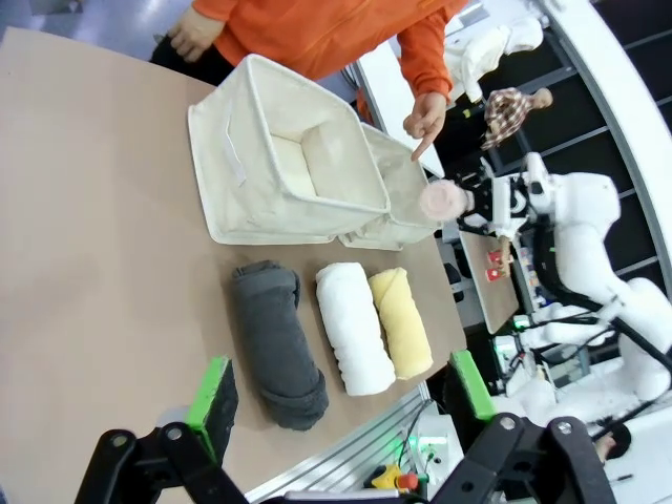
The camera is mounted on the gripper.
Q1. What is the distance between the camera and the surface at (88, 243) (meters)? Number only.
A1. 0.332

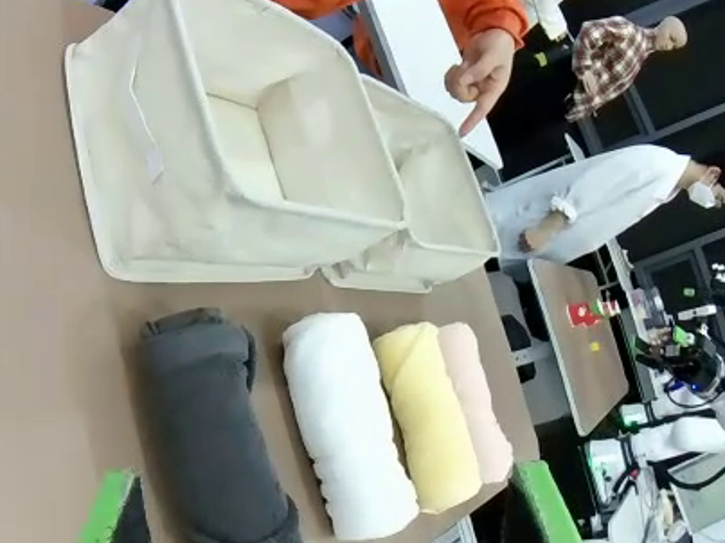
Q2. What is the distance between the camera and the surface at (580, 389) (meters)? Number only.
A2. 2.058

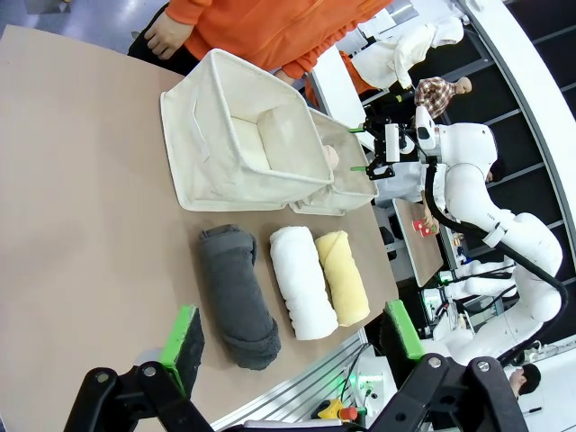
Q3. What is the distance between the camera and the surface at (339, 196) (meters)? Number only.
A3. 0.727

